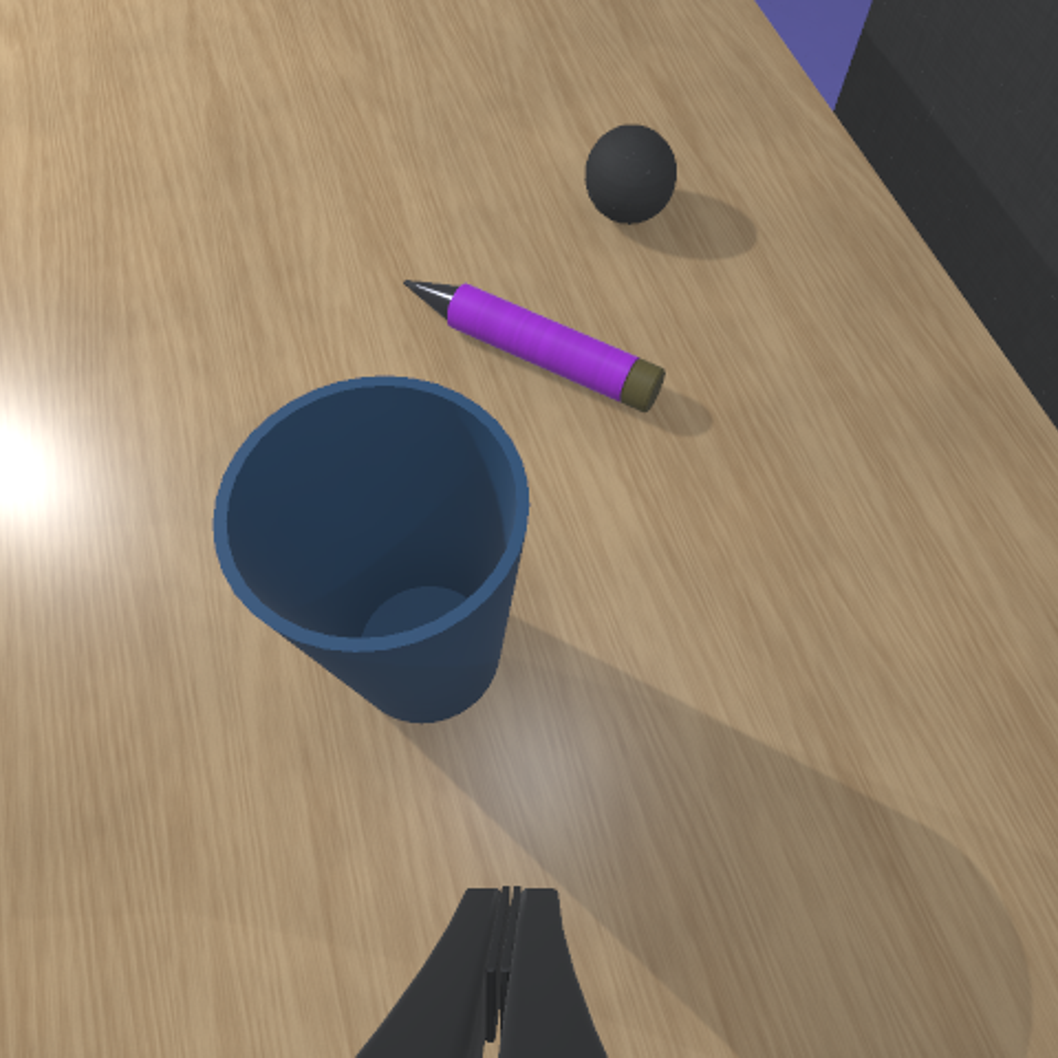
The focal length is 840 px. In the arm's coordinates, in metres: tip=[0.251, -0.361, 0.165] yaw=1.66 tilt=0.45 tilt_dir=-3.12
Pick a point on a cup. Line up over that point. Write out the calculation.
Cup: pixel (380, 538)
Going straight down, the gripper lands at: (521, 929)
Offset right in the picture ≈ -0.047 m
Offset up in the picture ≈ 0.108 m
Picture right, in the arm's axes = (cos(yaw), sin(yaw)) = (cos(1.66), sin(1.66)) = (-0.089, 0.996)
Picture up, in the arm's axes = (-sin(yaw), cos(yaw)) = (-0.996, -0.089)
Move = offset right * picture right + offset up * picture up = -0.047 * (-0.089, 0.996) + 0.108 * (-0.996, -0.089) = (-0.103, -0.056) m
New position = tip + move = (0.251, -0.361) + (-0.103, -0.056) = (0.148, -0.417) m
Length of the move = sqrt((-0.103)^2 + (-0.056)^2) = 0.117 m
Lined up before moving (within 0.02 m)? 0.117 >= 0.02, so no
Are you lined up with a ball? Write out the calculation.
Ball: pixel (631, 175)
Going straight down, the gripper lands at: (521, 929)
Offset right in the picture ≈ 0.036 m
Offset up in the picture ≈ 0.279 m
Picture right, in the arm's axes = (cos(yaw), sin(yaw)) = (cos(1.66), sin(1.66)) = (-0.089, 0.996)
Picture up, in the arm's axes = (-sin(yaw), cos(yaw)) = (-0.996, -0.089)
Move = offset right * picture right + offset up * picture up = 0.036 * (-0.089, 0.996) + 0.279 * (-0.996, -0.089) = (-0.281, 0.011) m
New position = tip + move = (0.251, -0.361) + (-0.281, 0.011) = (-0.030, -0.350) m
Length of the move = sqrt((-0.281)^2 + 0.011^2) = 0.281 m
Lined up (within 0.02 m)? 0.281 >= 0.02, so no
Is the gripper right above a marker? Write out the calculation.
Marker: pixel (545, 342)
Going straight down, the gripper lands at: (521, 929)
Offset right in the picture ≈ 0.002 m
Offset up in the picture ≈ 0.205 m
Picture right, in the arm's axes = (cos(yaw), sin(yaw)) = (cos(1.66), sin(1.66)) = (-0.089, 0.996)
Picture up, in the arm's axes = (-sin(yaw), cos(yaw)) = (-0.996, -0.089)
Move = offset right * picture right + offset up * picture up = 0.002 * (-0.089, 0.996) + 0.205 * (-0.996, -0.089) = (-0.204, -0.016) m
New position = tip + move = (0.251, -0.361) + (-0.204, -0.016) = (0.047, -0.377) m
Length of the move = sqrt((-0.204)^2 + (-0.016)^2) = 0.205 m
Lined up (within 0.02 m)? 0.205 >= 0.02, so no
